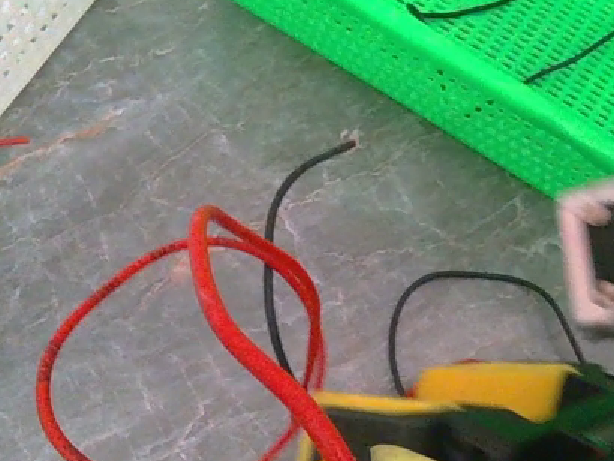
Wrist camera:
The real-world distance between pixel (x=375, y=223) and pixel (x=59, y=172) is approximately 0.18 m.
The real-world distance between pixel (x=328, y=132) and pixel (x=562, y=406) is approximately 0.22 m.
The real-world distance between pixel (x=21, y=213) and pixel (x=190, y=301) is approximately 0.10 m.
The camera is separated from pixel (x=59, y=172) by 0.34 m.
